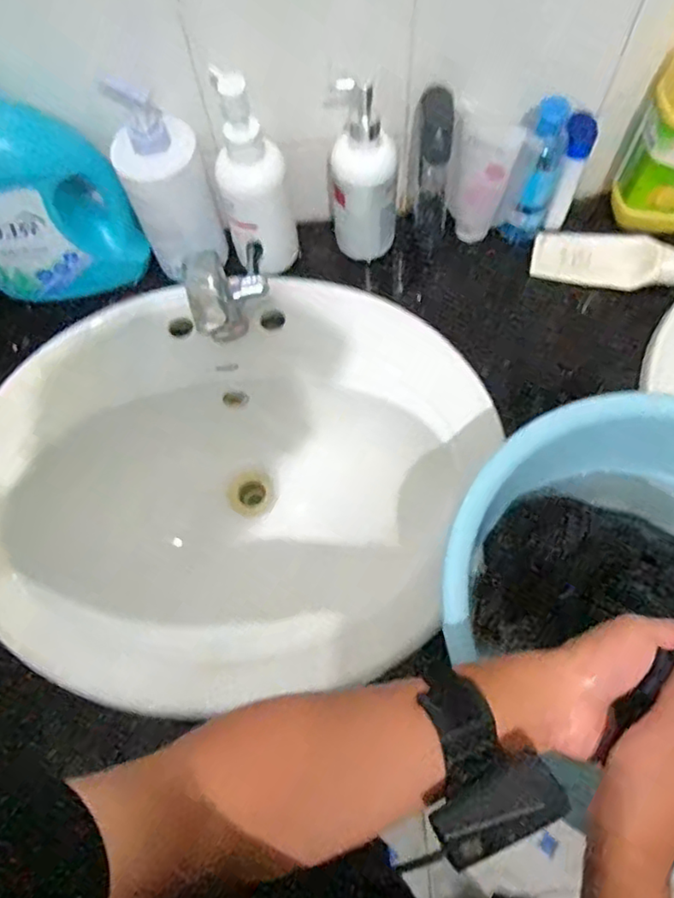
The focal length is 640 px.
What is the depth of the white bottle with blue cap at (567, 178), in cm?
68.1
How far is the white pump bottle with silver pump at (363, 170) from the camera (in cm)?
65.8
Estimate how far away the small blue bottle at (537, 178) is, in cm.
66.9
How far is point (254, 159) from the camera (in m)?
0.611
